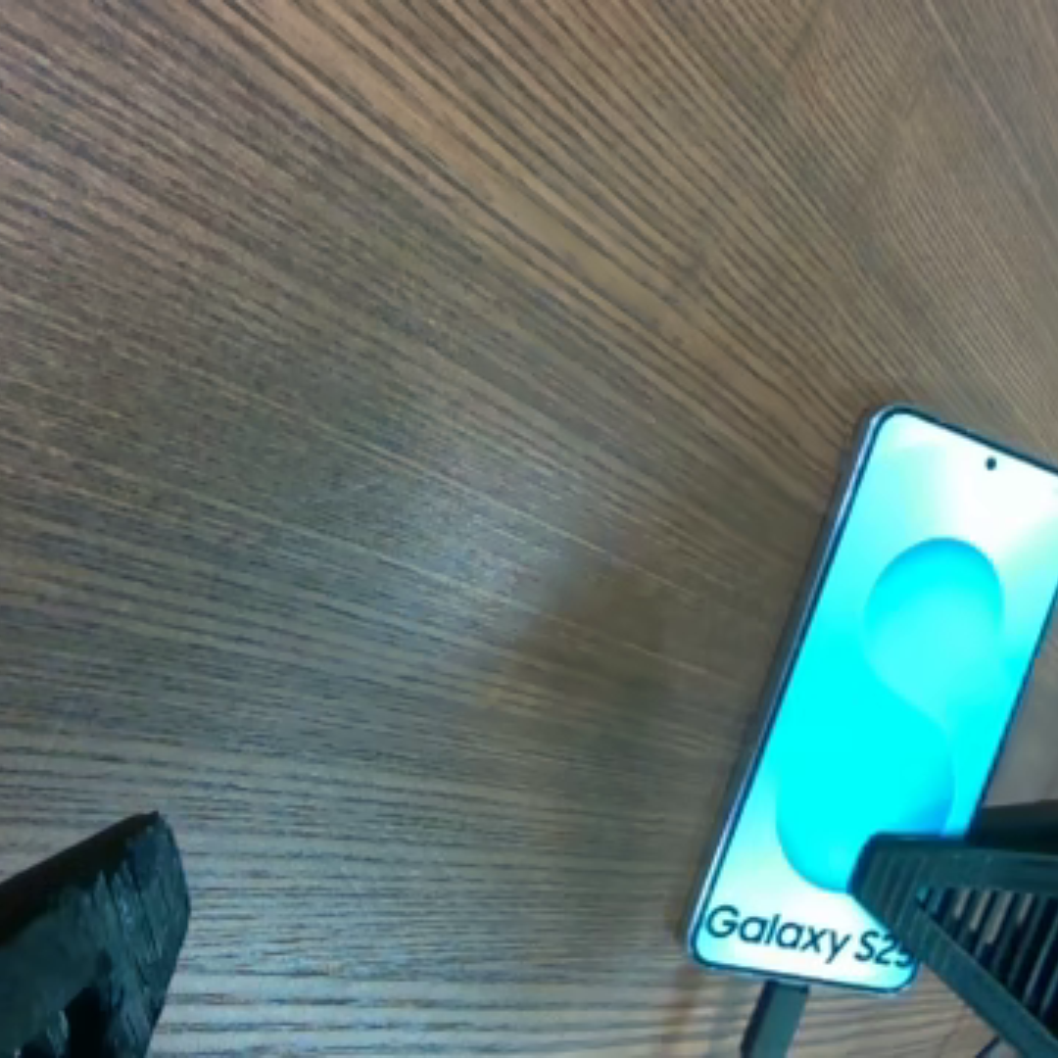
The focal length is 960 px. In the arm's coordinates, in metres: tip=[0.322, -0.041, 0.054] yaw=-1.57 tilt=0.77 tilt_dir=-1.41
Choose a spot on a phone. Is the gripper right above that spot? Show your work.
Phone: at (962, 515)
Going straight down, the gripper lands at: (321, 630)
Error right in the picture ≈ 0.163 m
Error up in the picture ≈ -0.014 m, ignoring height (the point only appears above the landing spot because of the viewpoint)
Picture right, in the arm's axes = (cos(yaw), sin(yaw)) = (cos(-1.57), sin(-1.57)) = (0.001, -1.000)
Picture up, in the arm's axes = (-sin(yaw), cos(yaw)) = (1.000, 0.001)
Move = error right × picture right + error up × picture up = 0.163 × (0.001, -1.000) + (-0.014) × (1.000, 0.001) = (-0.014, -0.163) m
Goal = tip + move = (0.322, -0.041) + (-0.014, -0.163) = (0.308, -0.204) m
Length of the move = √((-0.014)² + (-0.163)²) = 0.164 m
Lined up (within 0.02 m)? 0.164 ≥ 0.02, so no
